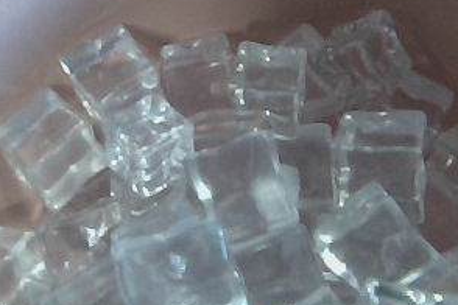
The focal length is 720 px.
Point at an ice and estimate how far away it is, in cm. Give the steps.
Position in the image: (52, 150)
Edge pixels: (18, 113), (84, 183)
Apparent size = √((84 - 18)² + (183 - 113)²) = 96 px
Physical size ≈ 2.6 cm
Depth = focal length · physical size / apparent size = 720 · 2.6 / 96 = 19.5 cm
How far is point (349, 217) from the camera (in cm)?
18.9
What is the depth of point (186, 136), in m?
0.192
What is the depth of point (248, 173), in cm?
18.7
